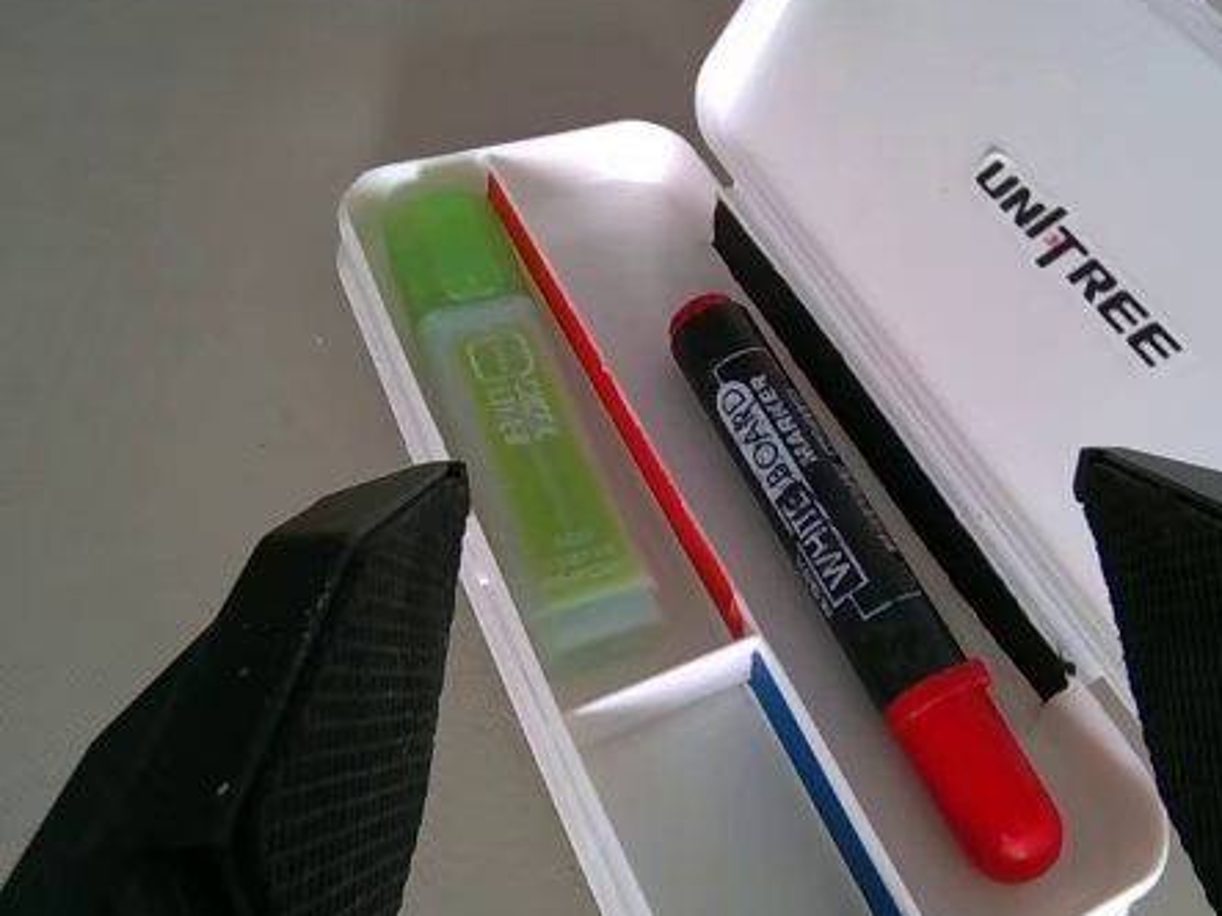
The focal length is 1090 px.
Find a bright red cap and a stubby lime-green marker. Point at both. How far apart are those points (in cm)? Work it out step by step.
Bright red cap: pixel (966, 757), depth: about 17.6 cm
Stubby lime-green marker: pixel (580, 586), depth: about 18.8 cm
Offset across the image: about 6.9 cm
Depth offset = 18.8 - 17.6 = 1.2 cm
Total distance = sqrt(offset across the image^2 + depth offset^2) = sqrt(6.9^2 + 1.2^2) = 7.0 cm
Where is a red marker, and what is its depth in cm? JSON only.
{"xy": [930, 691], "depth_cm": 18.1}
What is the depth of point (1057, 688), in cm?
18.9
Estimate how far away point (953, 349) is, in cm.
21.4
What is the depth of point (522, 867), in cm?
17.3
